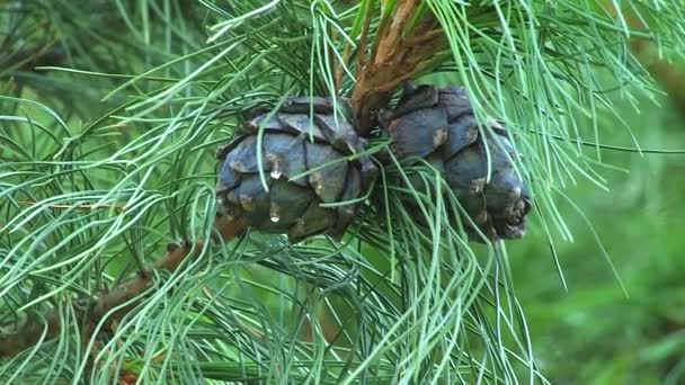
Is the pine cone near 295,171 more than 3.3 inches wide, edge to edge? No.
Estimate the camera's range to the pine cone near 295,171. ~80.4 centimetres.
